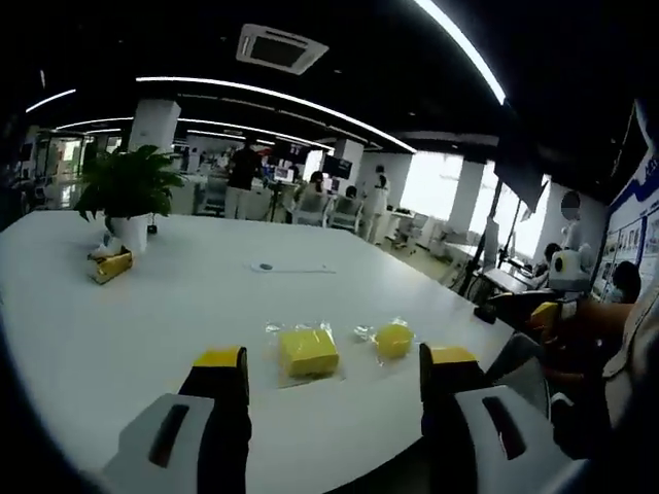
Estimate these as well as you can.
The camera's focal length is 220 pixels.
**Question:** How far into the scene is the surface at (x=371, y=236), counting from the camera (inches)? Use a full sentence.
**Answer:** The surface at (x=371, y=236) is at a depth of 164.2 inches.

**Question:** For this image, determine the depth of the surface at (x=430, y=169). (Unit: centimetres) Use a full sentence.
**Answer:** The surface at (x=430, y=169) lies at roughly 533.1 centimetres from the camera.

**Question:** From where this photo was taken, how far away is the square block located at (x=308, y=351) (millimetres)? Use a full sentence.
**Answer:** The square block located at (x=308, y=351) is at a depth of 318 millimetres.

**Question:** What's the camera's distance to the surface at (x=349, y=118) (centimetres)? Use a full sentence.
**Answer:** From the lens, the surface at (x=349, y=118) is about 428.8 centimetres away.

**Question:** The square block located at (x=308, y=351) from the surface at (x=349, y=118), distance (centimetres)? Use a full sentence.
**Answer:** In the real scene, the square block located at (x=308, y=351) and the surface at (x=349, y=118) are separated by 501.7 centimetres, point to point.

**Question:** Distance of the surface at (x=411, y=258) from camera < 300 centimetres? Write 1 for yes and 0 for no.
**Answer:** 0

